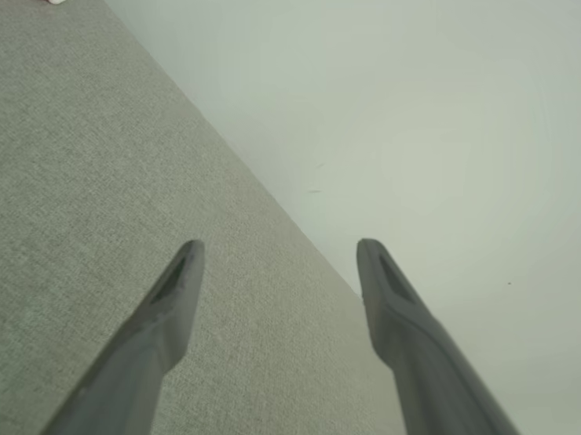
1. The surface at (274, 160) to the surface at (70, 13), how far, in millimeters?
362 millimeters
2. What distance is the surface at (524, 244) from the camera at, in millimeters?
689 millimeters
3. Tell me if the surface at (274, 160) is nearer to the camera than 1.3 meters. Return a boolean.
true
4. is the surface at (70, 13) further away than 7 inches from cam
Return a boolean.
true
